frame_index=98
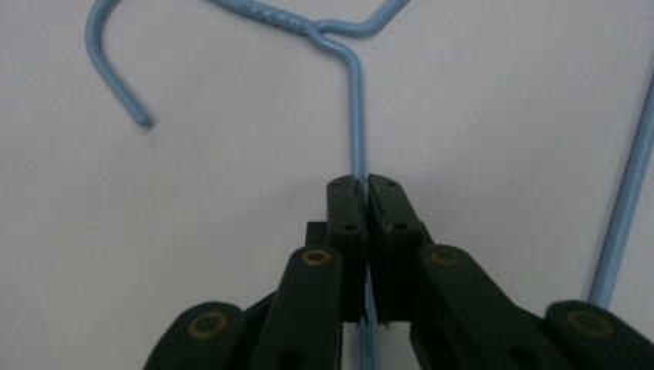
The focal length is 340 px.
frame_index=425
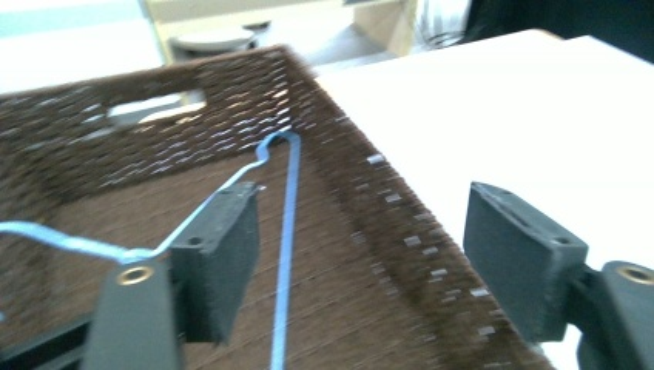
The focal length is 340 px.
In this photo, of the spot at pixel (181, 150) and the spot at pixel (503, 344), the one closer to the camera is the spot at pixel (503, 344).
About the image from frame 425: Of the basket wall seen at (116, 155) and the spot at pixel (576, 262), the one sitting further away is the basket wall seen at (116, 155).
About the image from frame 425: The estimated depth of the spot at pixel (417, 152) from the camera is 0.41 m.
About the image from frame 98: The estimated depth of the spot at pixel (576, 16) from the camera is 0.12 m.
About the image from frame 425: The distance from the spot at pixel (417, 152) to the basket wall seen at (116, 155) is 0.33 m.
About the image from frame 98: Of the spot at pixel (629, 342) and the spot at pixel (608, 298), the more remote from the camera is the spot at pixel (608, 298).
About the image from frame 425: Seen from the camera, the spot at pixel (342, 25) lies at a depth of 2.03 m.
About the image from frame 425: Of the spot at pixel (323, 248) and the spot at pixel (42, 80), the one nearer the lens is the spot at pixel (323, 248).
